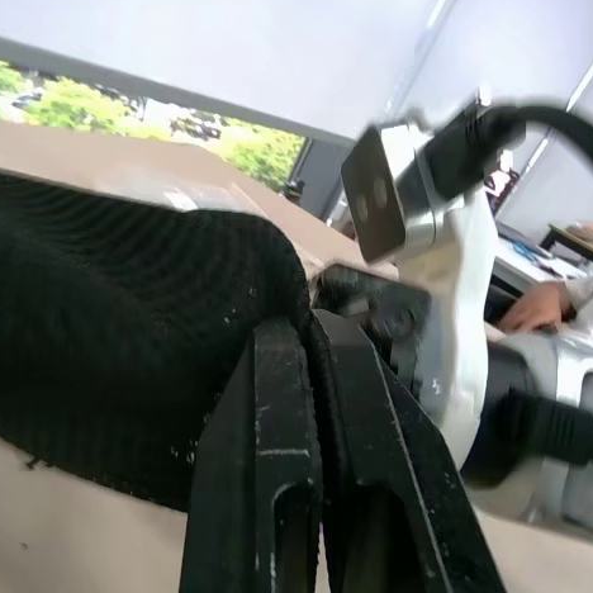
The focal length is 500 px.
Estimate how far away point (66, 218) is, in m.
0.122
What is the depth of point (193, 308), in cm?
9.9
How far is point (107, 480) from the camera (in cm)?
10.0
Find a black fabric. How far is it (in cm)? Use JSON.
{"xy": [79, 319], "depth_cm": 9.5}
